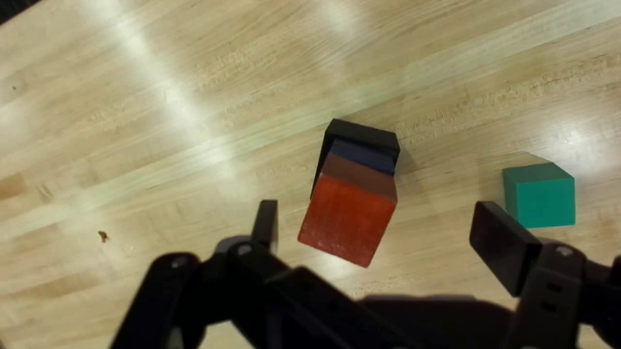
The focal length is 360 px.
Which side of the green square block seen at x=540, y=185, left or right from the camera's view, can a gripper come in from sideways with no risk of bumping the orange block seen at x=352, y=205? right
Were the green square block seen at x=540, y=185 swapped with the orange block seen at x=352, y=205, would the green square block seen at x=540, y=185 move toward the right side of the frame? no
